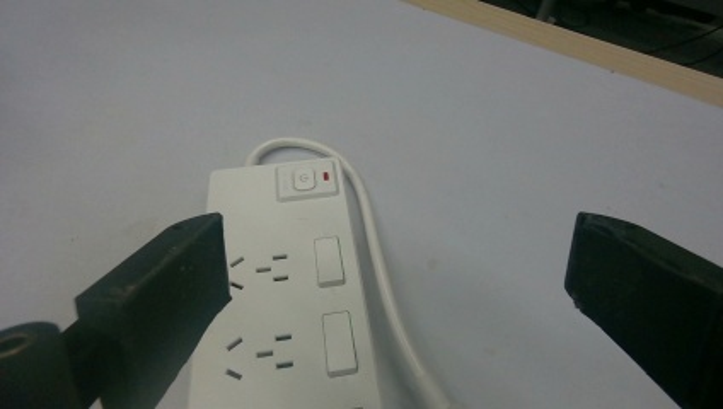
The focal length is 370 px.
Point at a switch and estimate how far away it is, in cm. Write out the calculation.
Location: (341, 365)
Edges: (335, 314), (343, 373)
Apparent size = √((343 - 335)² + (373 - 314)²) = 60 px
True size ≈ 2.8 cm
Distance from the camera = focal length × true size / apparent size = 370 × 2.8 / 60 = 17.3 cm
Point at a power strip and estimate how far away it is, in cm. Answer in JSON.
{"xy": [285, 353], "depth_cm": 17.4}
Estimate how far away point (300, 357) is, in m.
0.173
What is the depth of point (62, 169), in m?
0.268
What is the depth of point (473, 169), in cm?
27.6
